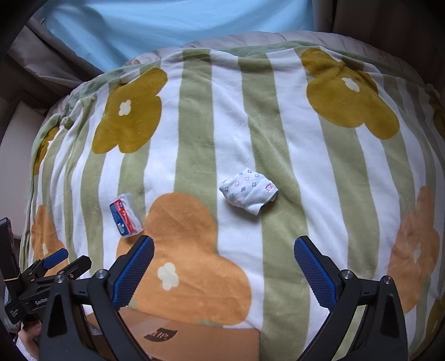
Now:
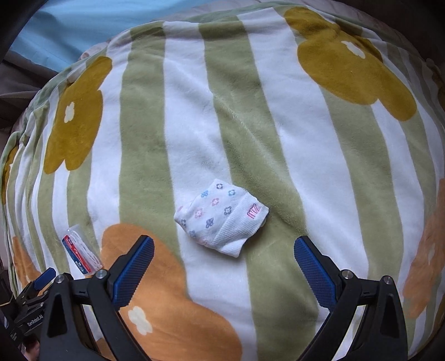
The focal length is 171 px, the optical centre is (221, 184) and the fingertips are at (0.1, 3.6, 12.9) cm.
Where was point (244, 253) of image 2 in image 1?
[261, 216]
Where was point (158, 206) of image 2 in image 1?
[205, 182]
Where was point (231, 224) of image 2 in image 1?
[255, 192]
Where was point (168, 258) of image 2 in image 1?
[206, 219]
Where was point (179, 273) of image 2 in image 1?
[212, 231]
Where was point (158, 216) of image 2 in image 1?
[204, 189]
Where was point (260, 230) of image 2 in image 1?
[272, 203]
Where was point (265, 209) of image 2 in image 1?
[276, 187]
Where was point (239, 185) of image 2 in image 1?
[260, 173]
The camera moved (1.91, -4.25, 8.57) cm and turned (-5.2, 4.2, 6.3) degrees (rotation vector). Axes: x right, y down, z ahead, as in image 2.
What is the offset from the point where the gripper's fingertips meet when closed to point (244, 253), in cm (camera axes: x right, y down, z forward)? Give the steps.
In image 1: (261, 216)
Lens distortion: small
Corrected for the turn = (261, 216) rotated by (5.2, -4.2, -6.3) degrees = (250, 196)
Shift in y = 196 - 253 = -57 px
Pixels from centre = 196 - 184 = 12 px
Depth = (focal length × move down - pixels from centre × move ahead) / shift = (171 × (-4.25) - 12 × 8.57) / (-57) = (-726.75 - 102.84) / (-57) = -829.59 / (-57) = 14.6 cm
Right of the camera ≈ 2.1 cm
Down from the camera ≈ 6.3 cm
Offset = (right, down, depth) - fingertips = (2.1, 6.3, 14.6) - (0.1, 3.6, 12.9) = (2.0, 2.7, 1.7) cm
Between the fingers? no
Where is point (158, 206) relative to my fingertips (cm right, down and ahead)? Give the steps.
In image 1: (205, 182)
Lens distortion: small
Corrected for the turn = (205, 182) rotated by (5.2, -4.2, -6.3) degrees = (191, 169)
Shift in y = 169 - 206 = -37 px
Pixels from centre = 169 - 184 = -15 px
Depth = (focal length × move down - pixels from centre × move ahead) / shift = (171 × (-4.25) - (-15) × 8.57) / (-37) = (-726.75 - (-128.55)) / (-37) = -598.2 / (-37) = 16.2 cm
Right of the camera ≈ -6.3 cm
Down from the camera ≈ 2.2 cm
Offset = (right, down, depth) - fingertips = (-6.3, 2.2, 16.2) - (0.1, 3.6, 12.9) = (-6.4, -1.4, 3.3) cm
Between the fingers? no
